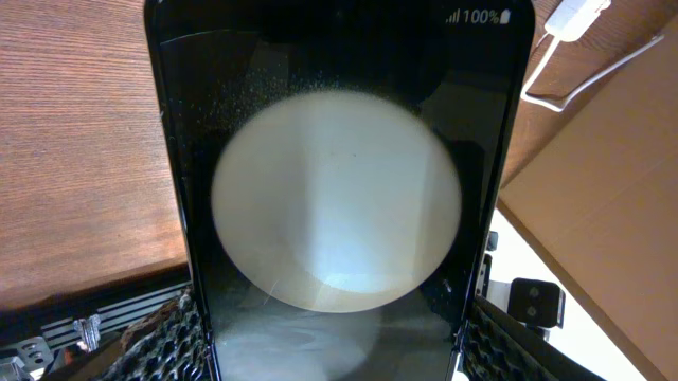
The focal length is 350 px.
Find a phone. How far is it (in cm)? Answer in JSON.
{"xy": [431, 54], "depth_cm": 6.3}
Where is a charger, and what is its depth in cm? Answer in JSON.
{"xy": [564, 26], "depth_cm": 39.4}
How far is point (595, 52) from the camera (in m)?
0.548
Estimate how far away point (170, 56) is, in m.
0.062
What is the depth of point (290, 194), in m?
0.073
